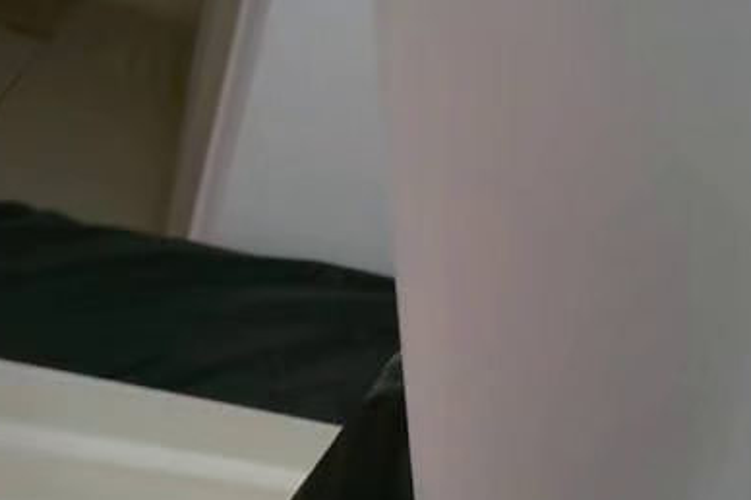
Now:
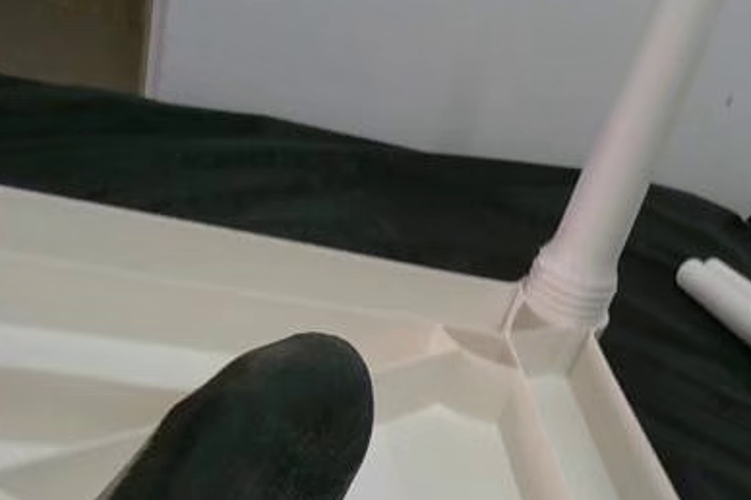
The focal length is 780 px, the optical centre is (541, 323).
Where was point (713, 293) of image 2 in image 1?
hidden
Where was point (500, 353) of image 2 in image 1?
out of view
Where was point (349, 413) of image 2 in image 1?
on the gripper
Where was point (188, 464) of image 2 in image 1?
on the gripper
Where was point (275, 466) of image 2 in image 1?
on the gripper
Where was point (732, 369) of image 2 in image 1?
out of view
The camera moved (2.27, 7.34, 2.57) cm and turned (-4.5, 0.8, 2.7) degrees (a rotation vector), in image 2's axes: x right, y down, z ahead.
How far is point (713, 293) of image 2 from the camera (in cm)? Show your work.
In image 1: hidden, so can't triangulate
Depth by eye ≈ 59.7 cm
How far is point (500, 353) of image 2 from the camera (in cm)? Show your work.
In image 1: out of view, so can't triangulate
Depth by eye ≈ 42.7 cm
